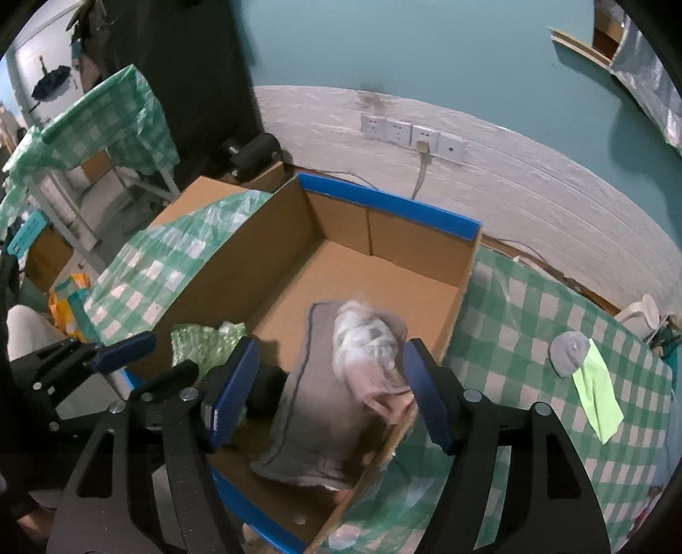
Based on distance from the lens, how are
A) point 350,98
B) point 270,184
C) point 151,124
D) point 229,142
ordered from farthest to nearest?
point 270,184, point 229,142, point 350,98, point 151,124

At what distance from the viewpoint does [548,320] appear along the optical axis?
26.4cm

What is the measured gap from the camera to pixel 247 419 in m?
0.251

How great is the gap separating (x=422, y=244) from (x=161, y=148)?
28.55 inches

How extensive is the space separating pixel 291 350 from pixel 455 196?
0.730 meters

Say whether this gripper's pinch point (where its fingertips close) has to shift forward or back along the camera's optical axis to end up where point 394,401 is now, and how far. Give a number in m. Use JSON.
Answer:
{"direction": "forward", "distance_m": 0.045}

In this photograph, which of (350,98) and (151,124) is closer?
(151,124)

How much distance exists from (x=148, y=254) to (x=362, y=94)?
2.375ft

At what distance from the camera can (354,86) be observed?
0.652 metres

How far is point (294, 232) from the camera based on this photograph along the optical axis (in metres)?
0.347

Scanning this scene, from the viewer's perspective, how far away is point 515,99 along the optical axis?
408mm

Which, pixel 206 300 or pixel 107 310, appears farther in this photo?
pixel 107 310

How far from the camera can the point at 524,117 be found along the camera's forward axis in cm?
42.7

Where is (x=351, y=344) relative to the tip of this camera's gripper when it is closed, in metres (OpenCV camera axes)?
(0.016, 0.018, 0.076)

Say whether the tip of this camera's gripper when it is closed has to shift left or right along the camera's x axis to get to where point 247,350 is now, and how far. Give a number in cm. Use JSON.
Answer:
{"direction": "left", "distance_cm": 3.5}

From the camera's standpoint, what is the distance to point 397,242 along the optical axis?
0.304 m

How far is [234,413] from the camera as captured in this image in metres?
0.079

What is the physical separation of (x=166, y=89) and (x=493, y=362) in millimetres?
1038

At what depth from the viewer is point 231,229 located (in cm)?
43.6

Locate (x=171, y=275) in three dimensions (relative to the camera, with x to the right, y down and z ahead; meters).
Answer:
(-0.275, -0.001, 0.399)

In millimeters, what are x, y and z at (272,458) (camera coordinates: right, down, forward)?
(-48, 151, 176)

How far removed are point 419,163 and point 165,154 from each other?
0.773 m

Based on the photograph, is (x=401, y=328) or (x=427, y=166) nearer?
(x=401, y=328)

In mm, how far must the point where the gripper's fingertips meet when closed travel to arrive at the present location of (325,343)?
140

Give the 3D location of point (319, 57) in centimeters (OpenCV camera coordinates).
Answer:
(-3.3, -68.6, 61.7)

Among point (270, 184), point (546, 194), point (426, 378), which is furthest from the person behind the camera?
point (270, 184)

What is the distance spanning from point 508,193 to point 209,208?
77.9cm
